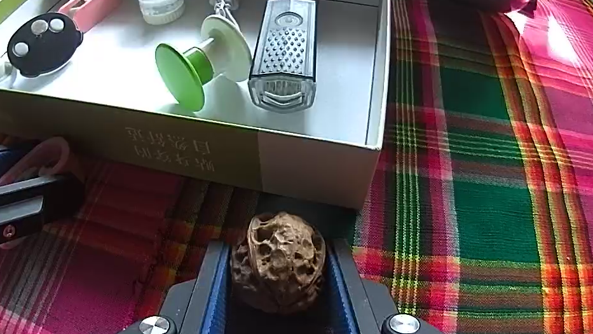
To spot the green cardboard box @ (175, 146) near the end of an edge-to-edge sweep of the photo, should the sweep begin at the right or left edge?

Right.

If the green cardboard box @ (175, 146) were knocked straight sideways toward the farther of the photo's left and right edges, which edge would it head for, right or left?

Right.

